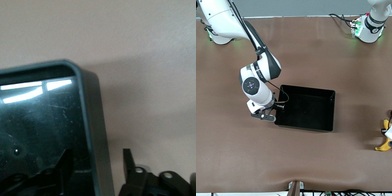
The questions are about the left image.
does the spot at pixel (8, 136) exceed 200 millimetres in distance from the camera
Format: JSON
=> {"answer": true}
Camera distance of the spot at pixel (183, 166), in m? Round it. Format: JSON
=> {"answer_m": 0.21}
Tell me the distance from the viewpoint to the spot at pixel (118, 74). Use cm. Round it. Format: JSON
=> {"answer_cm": 21}
